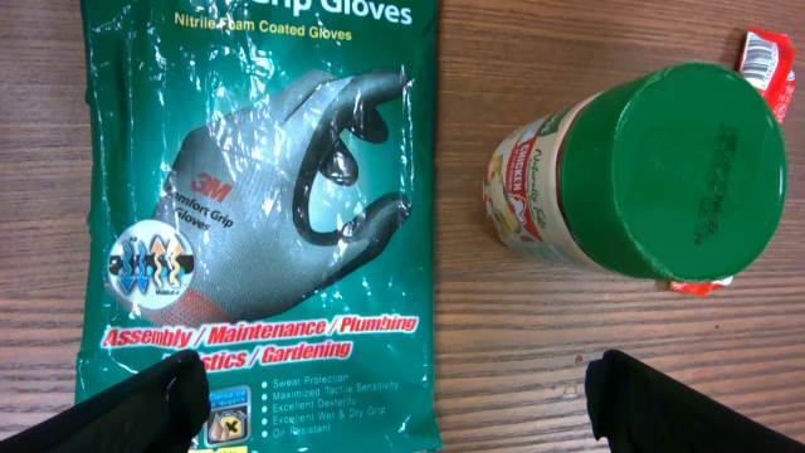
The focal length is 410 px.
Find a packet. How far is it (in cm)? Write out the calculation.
Location: (260, 98)
Opposite edges: (89, 226), (433, 226)
Apparent size = 433 - 89 = 344 px
True size ≈ 12.9 cm
Depth = focal length × true size / apparent size = 410 × 12.9 / 344 = 15.4 cm
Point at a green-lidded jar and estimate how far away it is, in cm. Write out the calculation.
Location: (635, 181)
Opposite edges: (635, 81), (635, 276)
Apparent size = 276 - 81 = 195 px
True size ≈ 5.8 cm
Depth = focal length × true size / apparent size = 410 × 5.8 / 195 = 12.2 cm
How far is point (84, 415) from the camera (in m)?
0.063
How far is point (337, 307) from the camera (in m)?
0.162
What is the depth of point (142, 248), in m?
0.145
